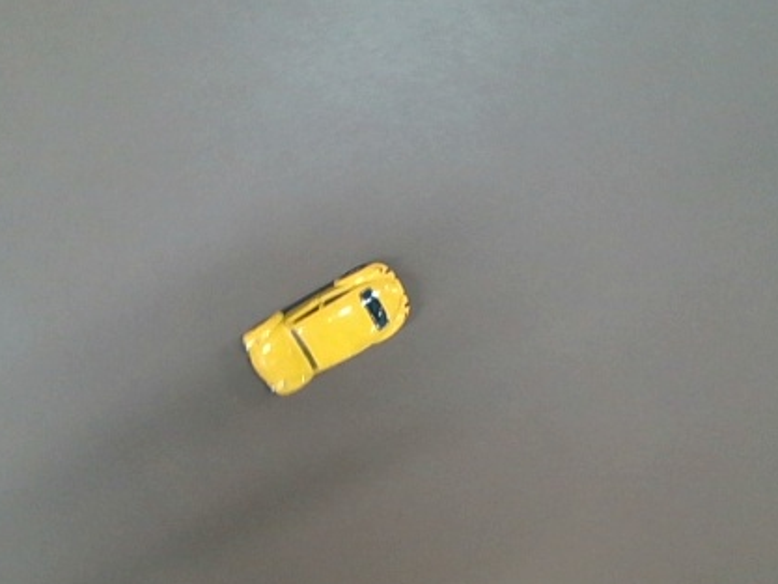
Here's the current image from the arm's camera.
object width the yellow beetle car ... 0.05 meters
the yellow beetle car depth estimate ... 0.44 meters
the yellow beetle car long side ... 0.10 meters
